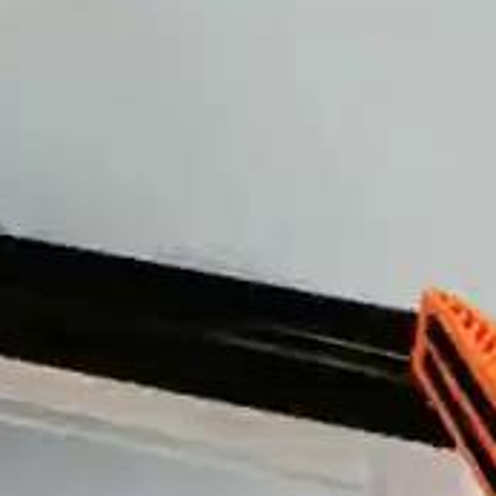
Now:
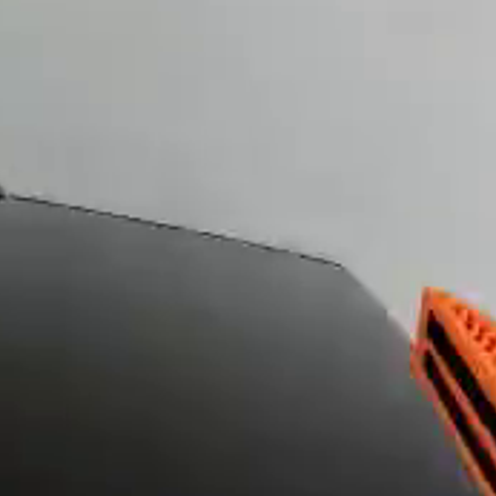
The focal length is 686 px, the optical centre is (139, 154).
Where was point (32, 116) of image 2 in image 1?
[30, 160]
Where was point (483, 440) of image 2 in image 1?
on the gripper
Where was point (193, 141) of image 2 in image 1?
[174, 178]
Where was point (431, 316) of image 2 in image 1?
on the gripper
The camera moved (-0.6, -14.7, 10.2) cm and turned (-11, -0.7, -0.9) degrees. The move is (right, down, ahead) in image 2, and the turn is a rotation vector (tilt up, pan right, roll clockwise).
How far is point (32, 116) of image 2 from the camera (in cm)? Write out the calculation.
Same point in image 1: (30, 160)
Lens distortion: small
With the camera's turn undone = (30, 160) rotated by (11, 0.7, 0.9) degrees = (38, 25)
Shift in y = 25 − 116 = -91 px
Pixels from centre = 25 − 154 = -129 px
Depth = (focal length × move down − pixels from centre × move ahead) / shift = (686 × (-14.7) − (-129) × 10.2) / (-91) = (-10084.2 − (-1315.8)) / (-91) = -8768.4 / (-91) = 96.4 cm
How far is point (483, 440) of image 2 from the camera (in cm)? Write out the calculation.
Same point in image 1: it moves with the camera, so can't triangulate
Depth ≈ 14.5 cm
